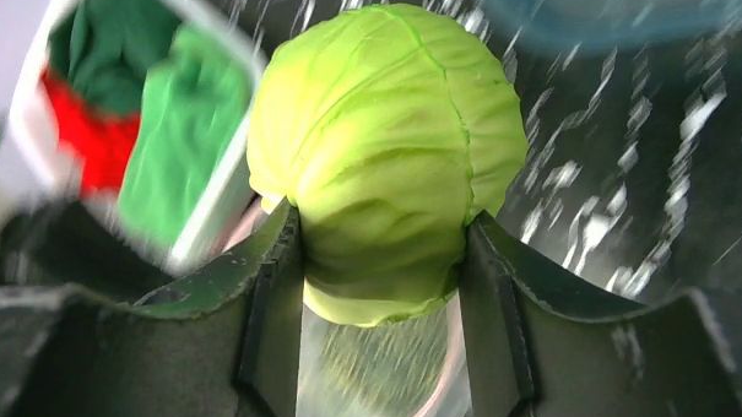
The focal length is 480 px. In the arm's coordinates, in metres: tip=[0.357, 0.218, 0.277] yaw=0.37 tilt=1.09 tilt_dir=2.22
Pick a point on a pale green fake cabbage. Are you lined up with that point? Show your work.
Pale green fake cabbage: pixel (385, 129)
Where the gripper would land if lowered straight down: (386, 206)
Error right in the picture ≈ 0.012 m
Error up in the picture ≈ 0.019 m
Picture right, in the arm's axes = (cos(yaw), sin(yaw)) = (cos(0.37), sin(0.37)) = (0.932, 0.362)
Picture up, in the arm's axes = (-sin(yaw), cos(yaw)) = (-0.362, 0.932)
Move = error right × picture right + error up × picture up = 0.012 × (0.932, 0.362) + 0.019 × (-0.362, 0.932) = (0.004, 0.022) m
Target = tip + move = (0.357, 0.218) + (0.004, 0.022) = (0.361, 0.240) m
Length of the move = √(0.004² + 0.022²) = 0.022 m
Lined up (within 0.02 m)? 0.022 ≥ 0.02, so no
